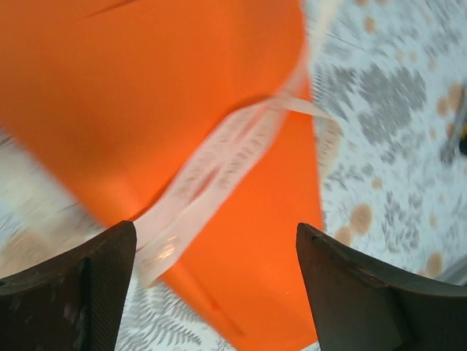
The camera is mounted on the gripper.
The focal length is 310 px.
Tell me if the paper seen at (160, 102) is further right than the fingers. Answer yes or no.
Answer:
no
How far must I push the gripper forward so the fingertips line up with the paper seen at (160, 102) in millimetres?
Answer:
108 mm
